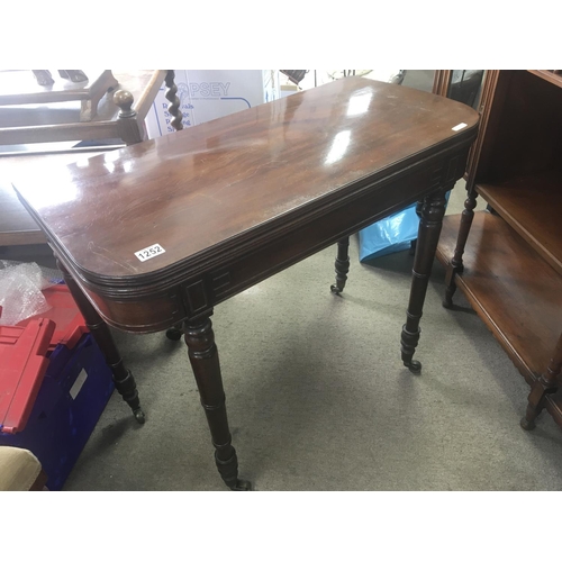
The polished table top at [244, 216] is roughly 86 cm across.
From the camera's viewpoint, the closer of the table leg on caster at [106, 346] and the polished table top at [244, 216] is the polished table top.
